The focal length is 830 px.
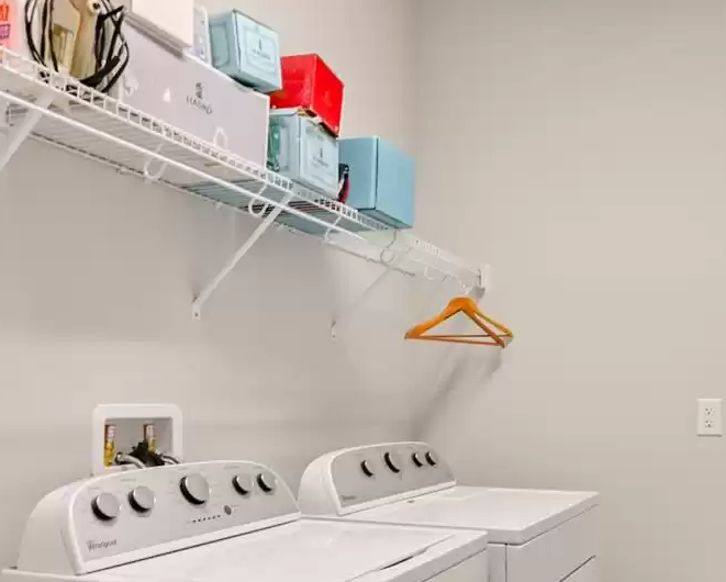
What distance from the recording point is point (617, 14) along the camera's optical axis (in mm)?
2835

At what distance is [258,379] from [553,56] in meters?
1.56

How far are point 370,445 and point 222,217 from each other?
32.1 inches

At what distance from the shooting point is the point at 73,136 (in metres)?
1.64

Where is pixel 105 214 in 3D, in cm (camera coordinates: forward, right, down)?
(179, -50, -14)

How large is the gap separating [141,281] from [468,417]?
1.39 m

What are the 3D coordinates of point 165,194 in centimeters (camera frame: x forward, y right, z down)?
(195, -41, -20)

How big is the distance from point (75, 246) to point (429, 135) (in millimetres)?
1678

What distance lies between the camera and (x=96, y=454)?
1689mm

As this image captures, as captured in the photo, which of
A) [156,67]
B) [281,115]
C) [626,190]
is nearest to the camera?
[156,67]

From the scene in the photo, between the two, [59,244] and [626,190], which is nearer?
[59,244]

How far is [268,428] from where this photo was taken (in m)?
2.20

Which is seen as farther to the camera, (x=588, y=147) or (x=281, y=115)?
(x=588, y=147)

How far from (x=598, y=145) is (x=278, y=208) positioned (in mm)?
1346

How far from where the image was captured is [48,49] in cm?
137

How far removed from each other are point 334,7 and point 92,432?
1548mm

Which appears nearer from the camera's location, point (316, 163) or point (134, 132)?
point (134, 132)

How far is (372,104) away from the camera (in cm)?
286

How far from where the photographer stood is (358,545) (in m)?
1.56

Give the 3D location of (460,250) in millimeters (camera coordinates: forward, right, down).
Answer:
(2990, 359, -134)

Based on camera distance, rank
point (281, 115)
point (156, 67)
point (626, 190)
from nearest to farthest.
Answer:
1. point (156, 67)
2. point (281, 115)
3. point (626, 190)

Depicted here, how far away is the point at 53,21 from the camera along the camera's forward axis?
1375 millimetres

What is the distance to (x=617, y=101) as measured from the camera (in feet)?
9.17
